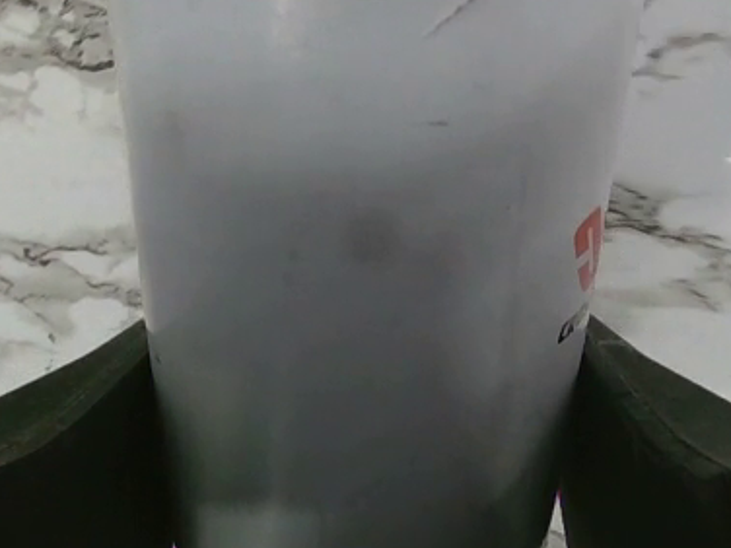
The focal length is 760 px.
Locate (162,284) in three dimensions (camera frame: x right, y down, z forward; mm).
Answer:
(-26, 1, 99)

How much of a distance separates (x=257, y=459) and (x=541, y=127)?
5.1 cm

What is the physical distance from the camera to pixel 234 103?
0.264 ft

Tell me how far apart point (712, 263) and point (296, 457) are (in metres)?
0.12

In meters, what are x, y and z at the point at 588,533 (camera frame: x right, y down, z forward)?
(0.031, 0.036, 0.108)

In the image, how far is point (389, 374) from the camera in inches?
3.41

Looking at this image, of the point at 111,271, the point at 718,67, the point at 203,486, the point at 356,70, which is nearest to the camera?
the point at 356,70

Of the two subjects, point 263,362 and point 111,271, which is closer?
point 263,362

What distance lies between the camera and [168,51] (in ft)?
0.28

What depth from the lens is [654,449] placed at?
7.8 centimetres

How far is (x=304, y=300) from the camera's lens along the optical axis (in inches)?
3.33

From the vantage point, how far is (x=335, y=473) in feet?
0.30

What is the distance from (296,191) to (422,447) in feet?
0.11

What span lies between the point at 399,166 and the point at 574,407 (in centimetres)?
5.4

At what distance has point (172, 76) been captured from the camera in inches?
3.35

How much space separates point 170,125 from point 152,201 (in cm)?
1.2

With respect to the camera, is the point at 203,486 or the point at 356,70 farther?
the point at 203,486

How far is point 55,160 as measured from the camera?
220mm

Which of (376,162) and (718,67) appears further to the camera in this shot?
(718,67)

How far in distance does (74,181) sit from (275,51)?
6.42 inches

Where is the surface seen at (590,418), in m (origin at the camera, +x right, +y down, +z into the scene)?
(0.031, 0.020, 0.106)

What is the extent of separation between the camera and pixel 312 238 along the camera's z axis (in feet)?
0.27

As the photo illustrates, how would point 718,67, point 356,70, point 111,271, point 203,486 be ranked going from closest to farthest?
1. point 356,70
2. point 203,486
3. point 718,67
4. point 111,271
